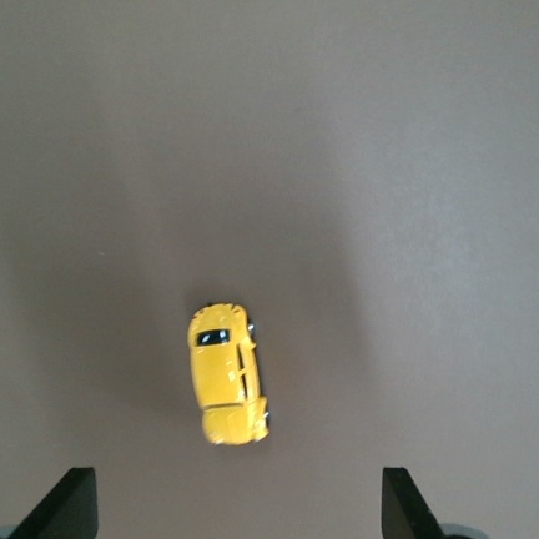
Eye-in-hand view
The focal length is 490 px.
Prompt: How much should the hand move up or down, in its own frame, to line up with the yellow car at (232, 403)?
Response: 2.9 centimeters down.

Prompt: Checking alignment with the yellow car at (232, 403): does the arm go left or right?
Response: left

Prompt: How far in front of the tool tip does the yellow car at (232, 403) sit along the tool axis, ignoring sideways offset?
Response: About 17.1 centimeters.

